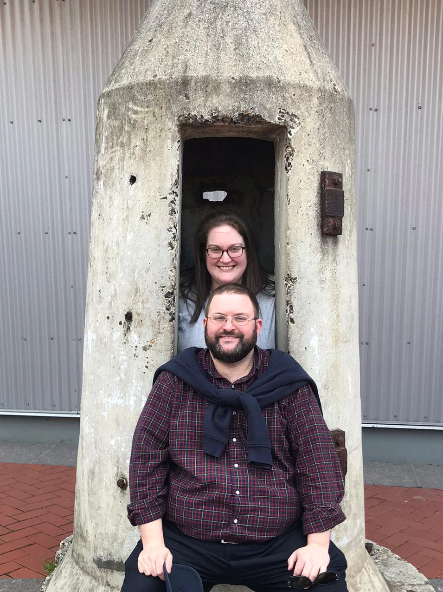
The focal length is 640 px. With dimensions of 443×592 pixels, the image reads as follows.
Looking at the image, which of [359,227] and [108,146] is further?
[359,227]

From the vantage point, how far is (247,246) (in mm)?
2804

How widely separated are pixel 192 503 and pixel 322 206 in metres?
1.33

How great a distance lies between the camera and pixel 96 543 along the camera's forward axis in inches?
113

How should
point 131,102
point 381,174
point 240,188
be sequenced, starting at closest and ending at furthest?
point 131,102
point 240,188
point 381,174

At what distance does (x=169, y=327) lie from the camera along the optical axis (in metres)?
2.72

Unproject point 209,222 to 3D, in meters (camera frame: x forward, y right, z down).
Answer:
(2.85, -0.05, -0.32)

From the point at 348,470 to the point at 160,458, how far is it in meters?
1.07

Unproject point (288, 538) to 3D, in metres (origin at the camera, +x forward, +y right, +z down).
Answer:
(2.26, 0.24, 0.86)

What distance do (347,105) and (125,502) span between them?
203cm

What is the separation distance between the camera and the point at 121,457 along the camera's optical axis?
2.80 meters

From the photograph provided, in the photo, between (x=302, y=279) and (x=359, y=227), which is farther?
(x=359, y=227)

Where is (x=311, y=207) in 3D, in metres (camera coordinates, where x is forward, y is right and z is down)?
(2.74, 0.38, -0.37)

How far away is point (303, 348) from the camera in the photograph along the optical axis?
2770 mm

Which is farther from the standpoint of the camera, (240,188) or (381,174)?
(381,174)

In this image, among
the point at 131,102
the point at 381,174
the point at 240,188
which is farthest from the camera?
the point at 381,174

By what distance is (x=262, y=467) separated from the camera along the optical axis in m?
2.26

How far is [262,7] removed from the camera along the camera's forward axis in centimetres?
283

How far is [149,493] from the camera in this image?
7.40 ft

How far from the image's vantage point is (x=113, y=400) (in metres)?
2.82

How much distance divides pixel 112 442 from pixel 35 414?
3.35 m

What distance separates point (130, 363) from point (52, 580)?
1.30 meters

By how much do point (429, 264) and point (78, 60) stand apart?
11.3 ft
